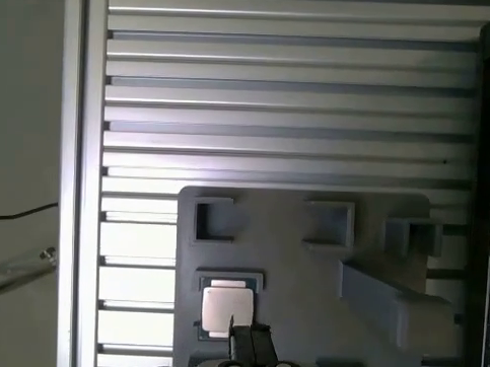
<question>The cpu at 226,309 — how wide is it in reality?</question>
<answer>1.7 inches</answer>
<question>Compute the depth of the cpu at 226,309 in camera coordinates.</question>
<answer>13.1 inches</answer>
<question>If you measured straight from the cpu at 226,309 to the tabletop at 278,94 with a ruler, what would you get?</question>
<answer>7.5 inches</answer>
